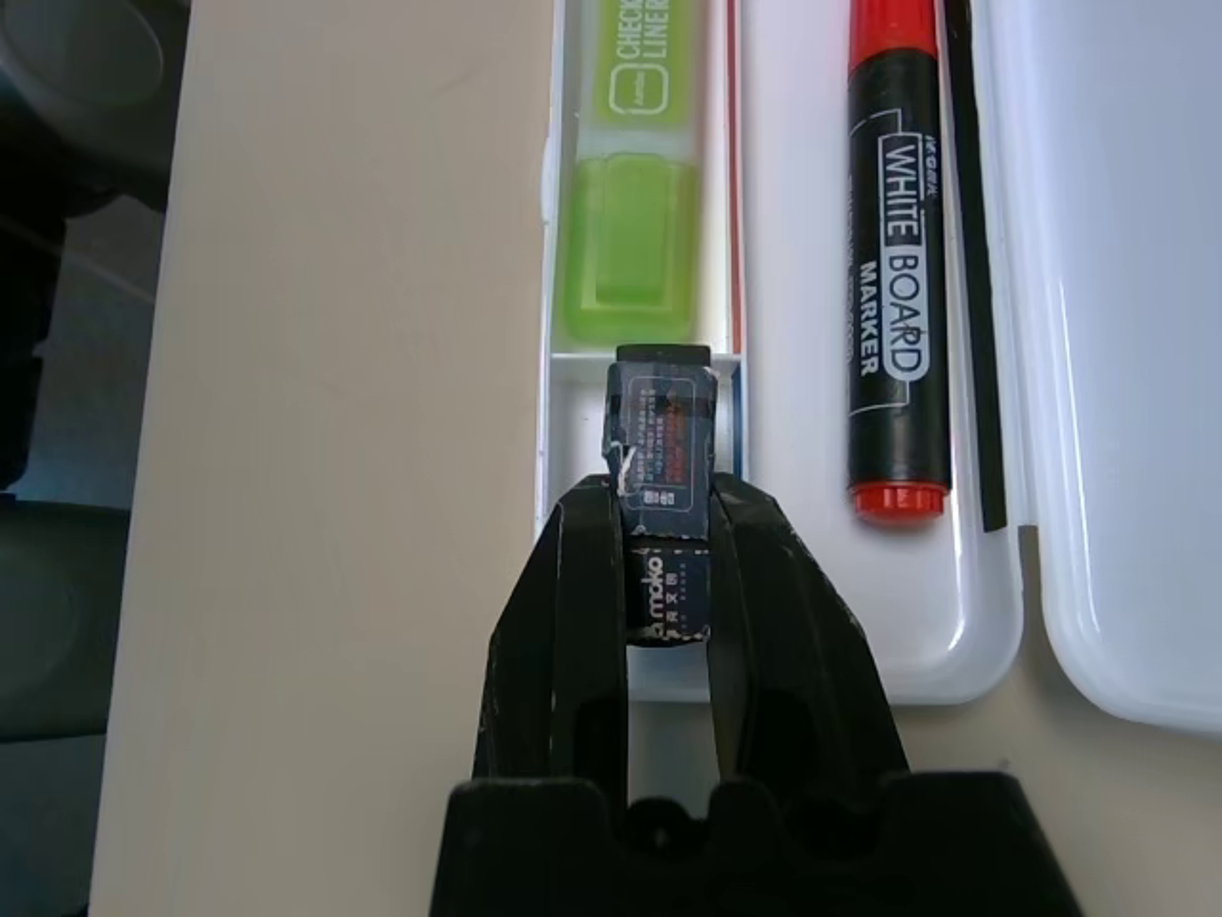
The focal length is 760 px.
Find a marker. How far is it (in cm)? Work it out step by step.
Pixel: (898, 268)
Edges: (850, 262), (944, 262)
Span in pixels = 944 - 850 = 94 px
Actual span ~ 1.7 cm
Distance from the camera = focal length * actual span / span in pixels = 760 * 1.7 / 94 = 13.7 cm
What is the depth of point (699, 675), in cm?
14.2
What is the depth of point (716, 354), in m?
0.144
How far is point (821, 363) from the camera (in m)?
0.150
